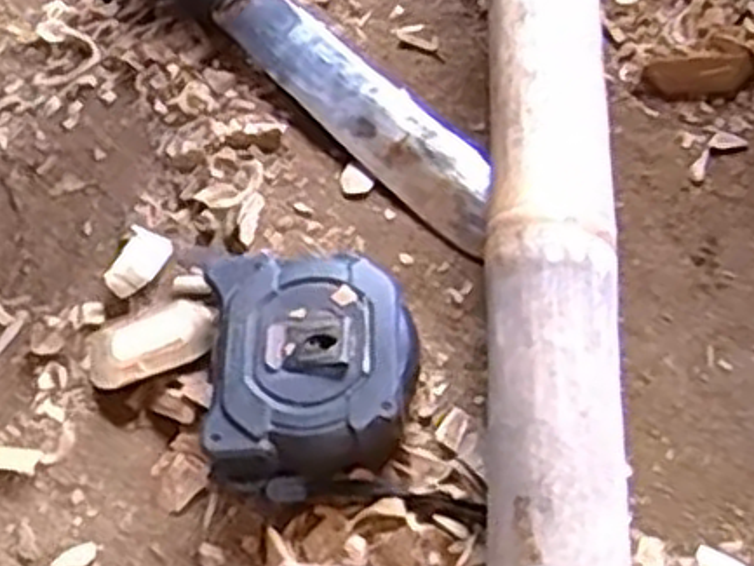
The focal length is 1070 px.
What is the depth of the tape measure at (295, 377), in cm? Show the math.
Edges: (305, 255), (305, 497)
Actual size ≈ 9.5 cm
Apparent size = 497 - 255 = 242 px
Depth = focal length * actual size / apparent size = 1070 * 9.5 / 242 = 42.0 cm
